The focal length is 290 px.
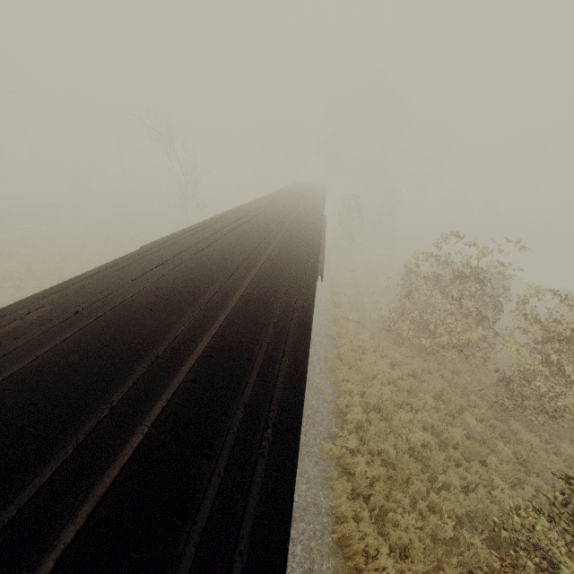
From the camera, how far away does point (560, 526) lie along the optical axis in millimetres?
5160

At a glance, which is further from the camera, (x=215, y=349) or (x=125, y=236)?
(x=125, y=236)

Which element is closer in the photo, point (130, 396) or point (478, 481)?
point (130, 396)

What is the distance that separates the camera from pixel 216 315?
324 centimetres

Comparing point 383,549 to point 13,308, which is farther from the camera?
point 383,549

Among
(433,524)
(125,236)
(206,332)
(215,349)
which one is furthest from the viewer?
(125,236)

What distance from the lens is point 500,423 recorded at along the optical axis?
30.5 feet

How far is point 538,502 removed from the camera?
732 centimetres

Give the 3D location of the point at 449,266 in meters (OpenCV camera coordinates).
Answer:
(6.05, -0.75, 10.66)

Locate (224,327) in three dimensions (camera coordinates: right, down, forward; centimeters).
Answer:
(-67, 44, 307)

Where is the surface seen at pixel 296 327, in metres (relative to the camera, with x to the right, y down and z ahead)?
(0.11, 0.50, 3.50)

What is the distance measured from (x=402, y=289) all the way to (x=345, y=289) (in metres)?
5.74

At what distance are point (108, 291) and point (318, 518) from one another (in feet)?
20.4

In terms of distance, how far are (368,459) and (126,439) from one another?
310 inches

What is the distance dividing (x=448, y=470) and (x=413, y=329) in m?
6.20

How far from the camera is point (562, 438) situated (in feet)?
30.7

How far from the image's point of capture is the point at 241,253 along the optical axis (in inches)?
209

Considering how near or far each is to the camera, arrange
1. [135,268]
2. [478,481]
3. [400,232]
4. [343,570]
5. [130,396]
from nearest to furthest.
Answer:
[130,396]
[135,268]
[343,570]
[478,481]
[400,232]

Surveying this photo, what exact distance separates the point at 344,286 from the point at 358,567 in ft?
46.6

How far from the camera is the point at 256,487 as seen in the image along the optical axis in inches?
67.3

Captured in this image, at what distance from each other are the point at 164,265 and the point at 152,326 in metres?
1.83
